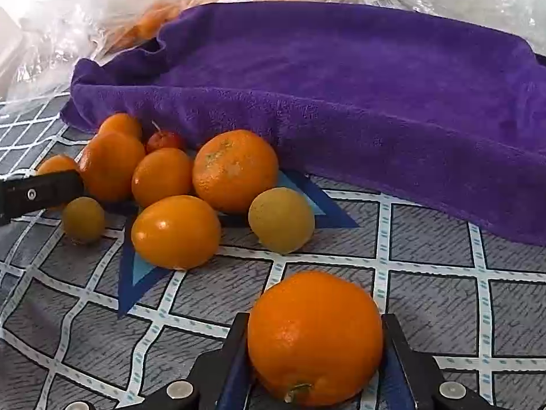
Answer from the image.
- Keeping the purple towel at (x=440, y=113) where it is, which way must the orange fruit at (x=313, y=340) be moved to reach it, right or left? Return JSON.
- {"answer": "right"}
- The orange fruit at (x=313, y=340) doesn't move, so does the purple towel at (x=440, y=113) have to travel farther from the camera or closer to the camera to get to it? Return JSON.
- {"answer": "closer"}
- Assuming the purple towel at (x=440, y=113) stays put, should the orange fruit at (x=313, y=340) be carried down or up in the picture to reach it? Return JSON.
- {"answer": "up"}
- In the robot's view, is the orange fruit at (x=313, y=340) narrower than 8cm? Return JSON.
- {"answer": true}
